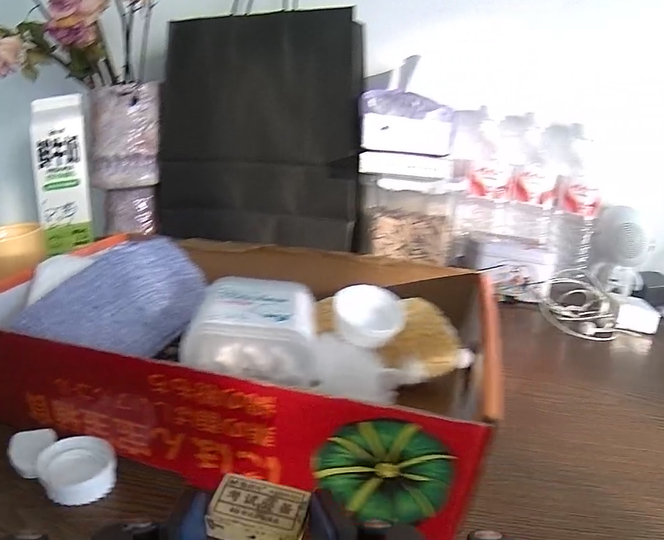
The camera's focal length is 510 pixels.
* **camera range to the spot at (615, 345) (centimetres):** 47
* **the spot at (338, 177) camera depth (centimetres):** 60
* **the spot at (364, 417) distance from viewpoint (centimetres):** 19
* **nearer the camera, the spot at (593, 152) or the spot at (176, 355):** spot at (176, 355)
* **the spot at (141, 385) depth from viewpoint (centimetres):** 21
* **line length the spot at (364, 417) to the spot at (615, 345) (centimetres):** 40
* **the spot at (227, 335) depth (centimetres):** 23
